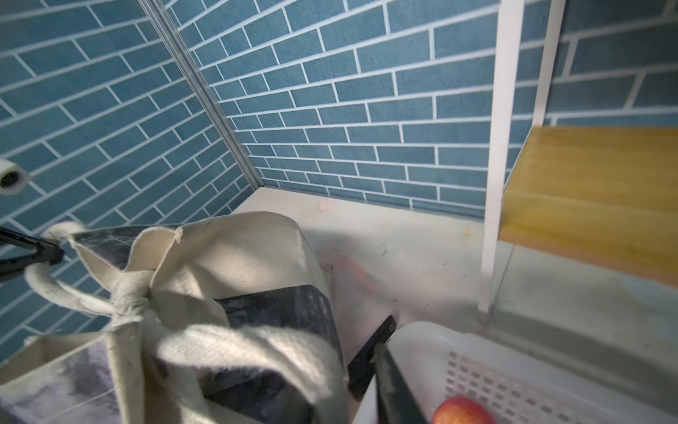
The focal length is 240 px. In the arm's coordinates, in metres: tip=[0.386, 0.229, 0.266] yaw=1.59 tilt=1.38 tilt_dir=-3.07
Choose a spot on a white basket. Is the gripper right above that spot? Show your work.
White basket: at (448, 363)
Spot straight below the gripper: below the image
Offset right in the image ≈ 0.060 m
Offset up in the image ≈ 0.062 m
Image right, in the arm's axes = (cos(yaw), sin(yaw)) = (cos(1.59), sin(1.59)) = (-0.019, 1.000)
Image up, in the arm's axes = (-sin(yaw), cos(yaw)) = (-1.000, -0.019)
Move = offset right · image right + offset up · image up = 0.060 · (-0.019, 1.000) + 0.062 · (-1.000, -0.019) = (-0.063, 0.059) m
New position = tip + move = (0.386, 0.229) + (-0.063, 0.059) = (0.323, 0.288) m
Length of the move = √((-0.063)² + 0.059²) = 0.086 m
Lined up (within 0.02 m)? 0.086 ≥ 0.02, so no
